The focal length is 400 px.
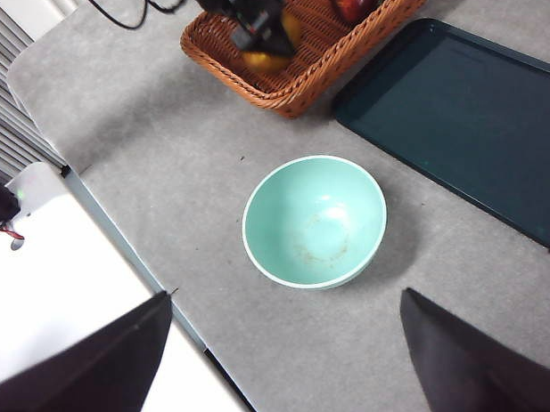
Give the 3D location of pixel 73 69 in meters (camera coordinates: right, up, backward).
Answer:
(-0.302, 0.205, -0.616)

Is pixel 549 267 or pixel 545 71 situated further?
pixel 545 71

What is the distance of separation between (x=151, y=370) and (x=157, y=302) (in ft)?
0.06

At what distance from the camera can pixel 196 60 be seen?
18.15 inches

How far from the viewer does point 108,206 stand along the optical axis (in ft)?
1.54

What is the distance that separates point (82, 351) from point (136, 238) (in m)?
0.37

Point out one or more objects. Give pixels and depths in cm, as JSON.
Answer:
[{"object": "desk", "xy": [173, 127], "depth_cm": 49.9}, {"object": "white ledge", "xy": [75, 288], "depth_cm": 43.2}, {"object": "basket", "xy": [306, 74], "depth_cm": 39.1}, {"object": "bowl", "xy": [315, 221], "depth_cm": 38.4}, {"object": "plate", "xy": [457, 110], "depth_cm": 39.1}]

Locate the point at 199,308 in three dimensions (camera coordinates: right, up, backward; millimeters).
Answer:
(-71, -96, -380)

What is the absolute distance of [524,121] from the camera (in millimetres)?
365

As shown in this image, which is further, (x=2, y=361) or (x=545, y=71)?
(x=2, y=361)

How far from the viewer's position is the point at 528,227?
1.050 feet

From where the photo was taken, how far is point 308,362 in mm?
330

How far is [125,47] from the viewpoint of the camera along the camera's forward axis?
60.5 cm

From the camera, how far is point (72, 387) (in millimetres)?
76

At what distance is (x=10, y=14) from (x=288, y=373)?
1.40m

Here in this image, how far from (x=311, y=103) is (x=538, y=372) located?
1.327ft

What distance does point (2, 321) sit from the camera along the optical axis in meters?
0.44

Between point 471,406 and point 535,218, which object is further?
point 535,218
